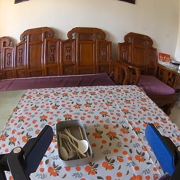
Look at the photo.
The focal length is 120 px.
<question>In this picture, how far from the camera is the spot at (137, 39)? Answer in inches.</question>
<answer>61.0 inches.</answer>
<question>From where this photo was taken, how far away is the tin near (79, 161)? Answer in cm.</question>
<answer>34.7 centimeters.</answer>
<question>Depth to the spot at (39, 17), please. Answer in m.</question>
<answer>1.280 meters.</answer>
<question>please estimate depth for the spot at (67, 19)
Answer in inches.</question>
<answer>53.8 inches.</answer>
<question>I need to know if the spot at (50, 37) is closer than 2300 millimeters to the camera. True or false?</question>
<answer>True.</answer>
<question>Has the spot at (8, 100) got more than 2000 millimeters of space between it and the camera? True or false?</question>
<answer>False.</answer>
